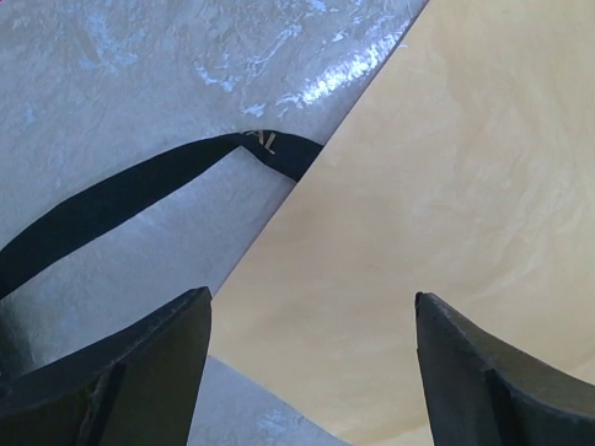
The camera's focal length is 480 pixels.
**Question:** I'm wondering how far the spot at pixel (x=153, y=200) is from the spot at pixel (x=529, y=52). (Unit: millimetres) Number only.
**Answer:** 205

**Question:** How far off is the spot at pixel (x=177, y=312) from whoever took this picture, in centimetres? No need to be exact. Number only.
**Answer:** 12

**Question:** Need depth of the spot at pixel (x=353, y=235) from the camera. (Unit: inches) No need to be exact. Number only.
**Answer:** 10

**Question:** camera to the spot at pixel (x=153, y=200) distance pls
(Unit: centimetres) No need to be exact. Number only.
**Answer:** 25

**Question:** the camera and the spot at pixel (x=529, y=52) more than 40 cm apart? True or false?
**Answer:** false

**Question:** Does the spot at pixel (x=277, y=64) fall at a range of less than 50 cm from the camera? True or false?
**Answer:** true

